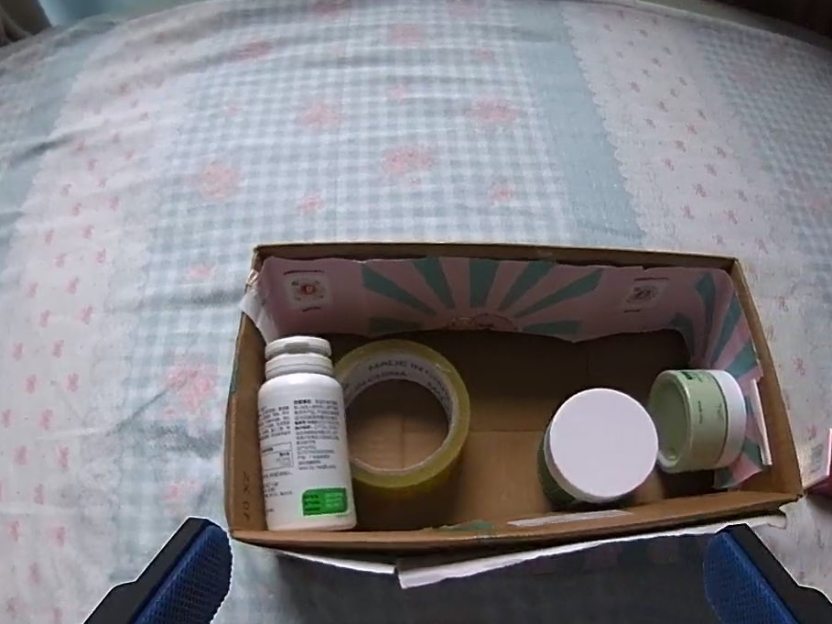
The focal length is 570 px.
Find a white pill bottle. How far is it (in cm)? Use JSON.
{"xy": [303, 438], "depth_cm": 27.3}
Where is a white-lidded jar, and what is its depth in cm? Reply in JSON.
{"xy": [603, 447], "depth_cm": 32.5}
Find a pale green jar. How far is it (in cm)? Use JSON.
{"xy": [704, 417], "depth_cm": 32.4}
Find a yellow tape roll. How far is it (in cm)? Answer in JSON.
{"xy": [406, 424], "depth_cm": 36.6}
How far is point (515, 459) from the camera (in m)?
0.366
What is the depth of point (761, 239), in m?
0.468
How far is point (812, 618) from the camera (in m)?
0.073
